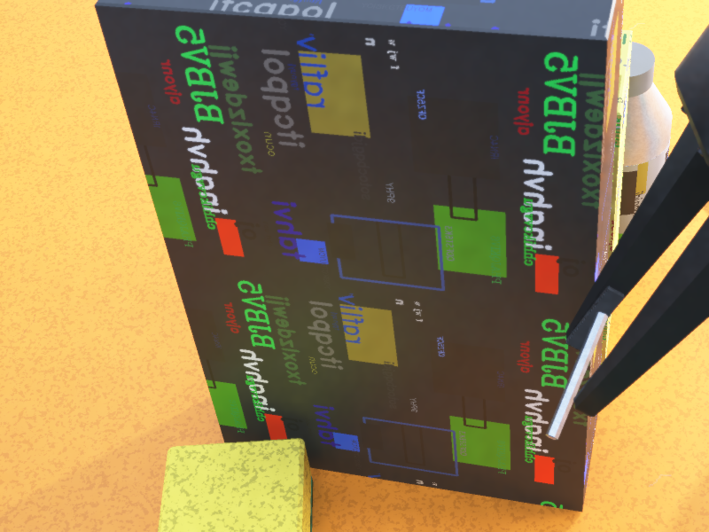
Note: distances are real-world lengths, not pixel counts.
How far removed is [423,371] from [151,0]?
0.200 meters

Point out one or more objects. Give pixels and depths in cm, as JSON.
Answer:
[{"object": "box", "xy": [385, 222], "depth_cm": 47.5}]

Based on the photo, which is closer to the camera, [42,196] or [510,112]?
[510,112]

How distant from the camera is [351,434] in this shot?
0.584 metres

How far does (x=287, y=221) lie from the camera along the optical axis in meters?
0.489

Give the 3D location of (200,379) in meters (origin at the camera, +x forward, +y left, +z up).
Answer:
(0.663, 0.082, -0.061)

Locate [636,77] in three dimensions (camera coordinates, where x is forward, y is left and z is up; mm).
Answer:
(614, -140, 93)

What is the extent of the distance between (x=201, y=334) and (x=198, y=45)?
16.4cm

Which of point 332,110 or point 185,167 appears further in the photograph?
point 185,167

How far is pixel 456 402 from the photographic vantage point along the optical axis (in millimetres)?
545

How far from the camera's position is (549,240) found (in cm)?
45.9

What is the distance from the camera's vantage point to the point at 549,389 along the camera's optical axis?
0.522 metres

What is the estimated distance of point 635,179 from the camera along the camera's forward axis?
647 mm

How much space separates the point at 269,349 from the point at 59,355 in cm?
18.3

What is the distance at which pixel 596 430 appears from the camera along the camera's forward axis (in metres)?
0.614

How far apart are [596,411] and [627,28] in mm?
486

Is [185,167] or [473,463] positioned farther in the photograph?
[473,463]

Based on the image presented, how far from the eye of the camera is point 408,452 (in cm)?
58.3
